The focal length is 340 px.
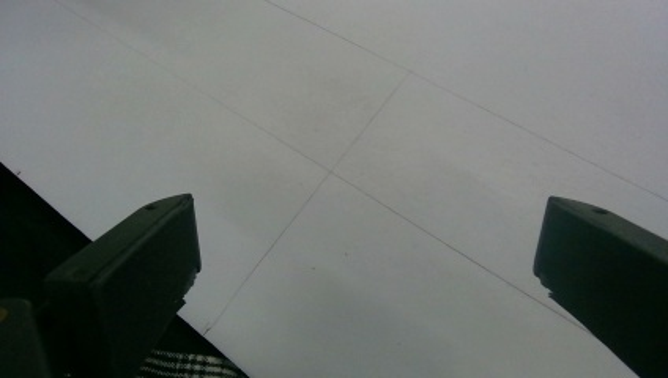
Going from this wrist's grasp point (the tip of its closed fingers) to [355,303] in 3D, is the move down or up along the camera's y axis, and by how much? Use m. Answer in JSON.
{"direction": "down", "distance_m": 0.050}

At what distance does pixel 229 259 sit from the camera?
7.30 inches

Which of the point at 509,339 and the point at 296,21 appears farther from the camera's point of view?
the point at 296,21

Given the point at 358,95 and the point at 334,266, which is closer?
the point at 334,266

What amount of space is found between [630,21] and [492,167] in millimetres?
171

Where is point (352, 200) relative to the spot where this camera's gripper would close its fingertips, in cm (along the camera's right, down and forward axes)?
(0.2, -0.2, 8.4)

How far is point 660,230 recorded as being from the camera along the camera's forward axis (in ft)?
0.608

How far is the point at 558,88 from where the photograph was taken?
22.5 cm

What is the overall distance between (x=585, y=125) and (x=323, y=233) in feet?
0.584

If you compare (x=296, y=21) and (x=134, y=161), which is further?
(x=296, y=21)

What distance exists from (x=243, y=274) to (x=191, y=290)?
28 millimetres

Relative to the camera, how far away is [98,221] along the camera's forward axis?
0.641ft

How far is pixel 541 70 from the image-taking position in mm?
232

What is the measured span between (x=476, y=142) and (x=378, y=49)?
0.095 meters

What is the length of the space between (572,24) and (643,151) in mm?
108

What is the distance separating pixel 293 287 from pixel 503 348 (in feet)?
0.353

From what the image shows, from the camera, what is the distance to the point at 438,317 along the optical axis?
0.562 feet

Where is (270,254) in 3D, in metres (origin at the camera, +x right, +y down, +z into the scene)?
(-0.034, 0.035, 0.186)

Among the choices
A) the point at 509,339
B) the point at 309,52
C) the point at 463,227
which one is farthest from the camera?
the point at 309,52

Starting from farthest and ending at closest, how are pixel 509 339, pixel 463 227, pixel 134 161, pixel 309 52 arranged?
pixel 309 52
pixel 134 161
pixel 463 227
pixel 509 339

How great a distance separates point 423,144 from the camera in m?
0.210

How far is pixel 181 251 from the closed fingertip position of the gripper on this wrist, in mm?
55

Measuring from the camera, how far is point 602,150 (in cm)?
20.6

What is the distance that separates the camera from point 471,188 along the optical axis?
7.80 inches

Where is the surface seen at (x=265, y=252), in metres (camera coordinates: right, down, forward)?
(-0.036, 0.034, 0.186)

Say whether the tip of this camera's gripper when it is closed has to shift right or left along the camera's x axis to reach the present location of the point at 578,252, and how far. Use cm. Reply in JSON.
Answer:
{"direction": "right", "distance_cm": 4.9}

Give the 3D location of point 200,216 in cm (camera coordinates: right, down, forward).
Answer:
(-7.5, 1.5, 19.5)
